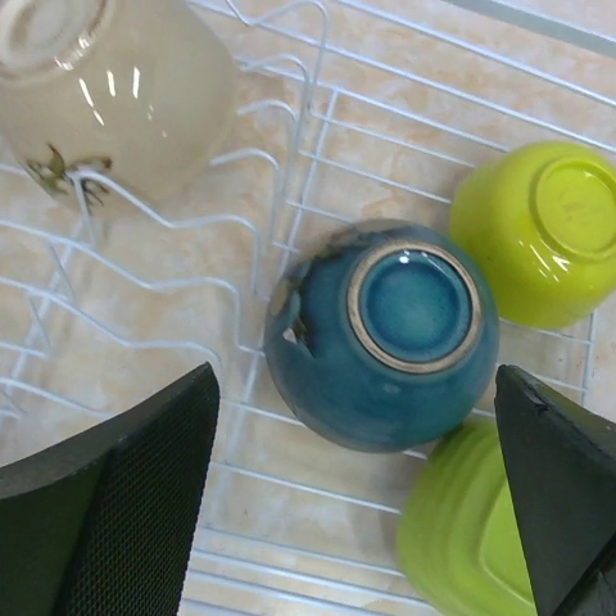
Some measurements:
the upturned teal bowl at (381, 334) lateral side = Right.
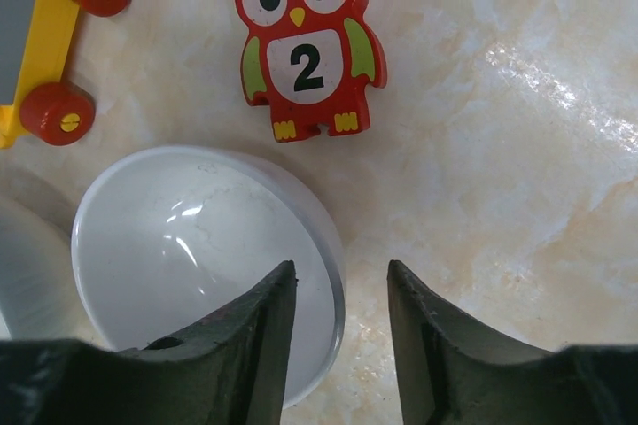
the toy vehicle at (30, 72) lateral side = Left.
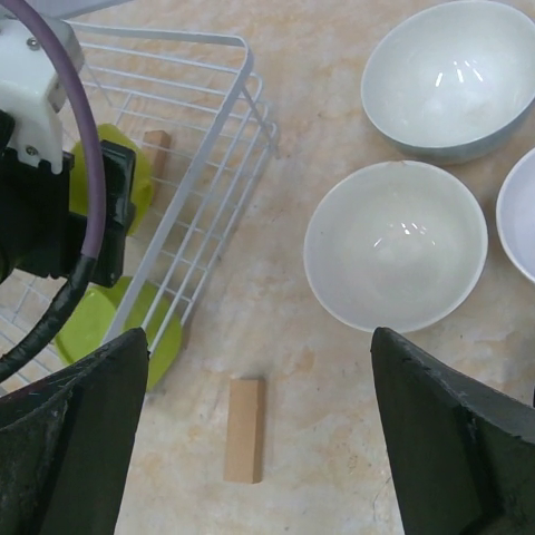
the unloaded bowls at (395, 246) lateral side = Right.
